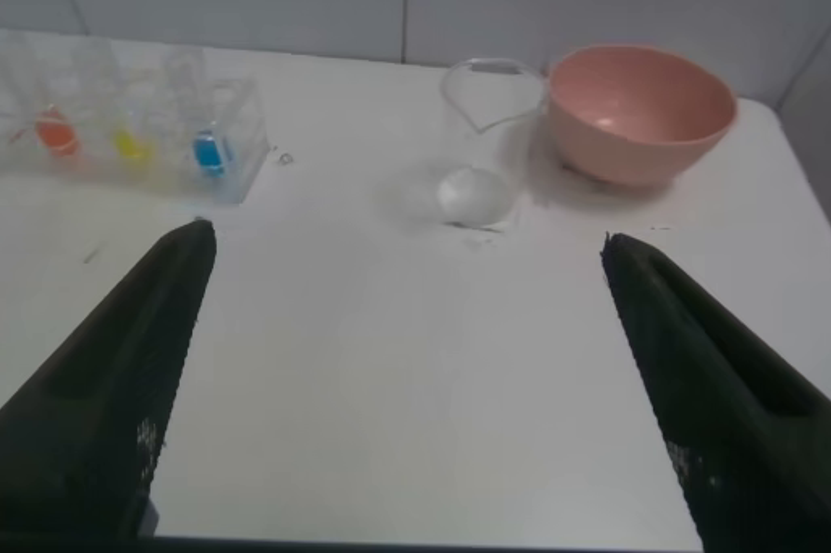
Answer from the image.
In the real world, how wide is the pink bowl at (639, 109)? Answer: Around 5.6 inches.
